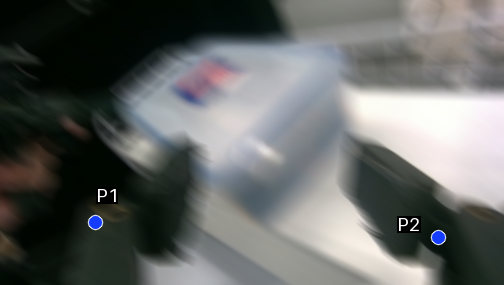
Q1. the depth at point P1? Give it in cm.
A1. 6.2

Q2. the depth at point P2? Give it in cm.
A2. 6.8

